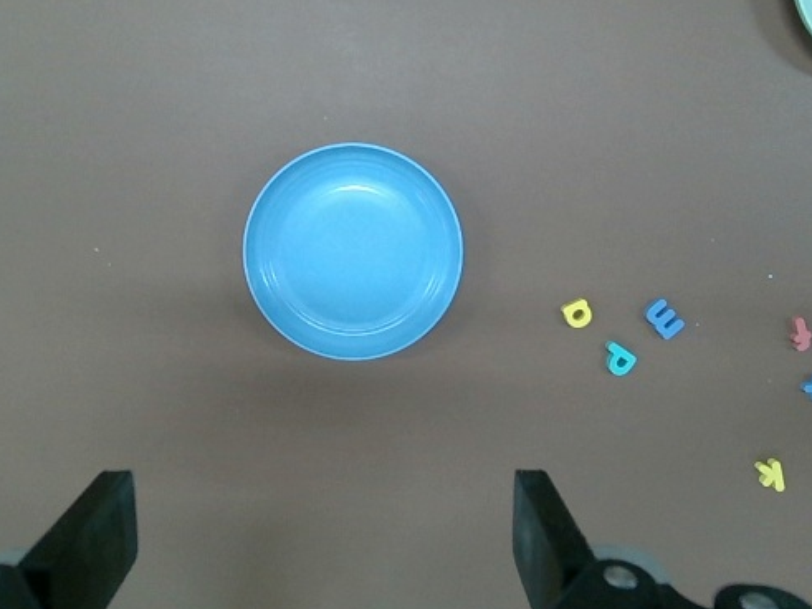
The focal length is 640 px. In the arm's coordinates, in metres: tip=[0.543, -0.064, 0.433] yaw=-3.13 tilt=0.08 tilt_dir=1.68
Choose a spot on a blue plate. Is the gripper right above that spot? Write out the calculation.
Blue plate: at (353, 230)
Going straight down, the gripper lands at: (352, 232)
Gap right in the picture ~ 0.001 m
Gap up in the picture ~ 0.002 m
Picture right, in the arm's axes = (cos(yaw), sin(yaw)) = (cos(-3.13), sin(-3.13)) = (-1.000, -0.012)
Picture up, in the arm's axes = (-sin(yaw), cos(yaw)) = (0.012, -1.000)
Move = gap right * picture right + gap up * picture up = 0.001 * (-1.000, -0.012) + 0.002 * (0.012, -1.000) = (-0.001, -0.002) m
Goal = tip + move = (0.543, -0.064) + (-0.001, -0.002) = (0.542, -0.066) m
Distance to move = sqrt((-0.001)**2 + (-0.002)**2) = 0.002 m
Lined up (within 0.02 m)? 0.002 < 0.02, so yes
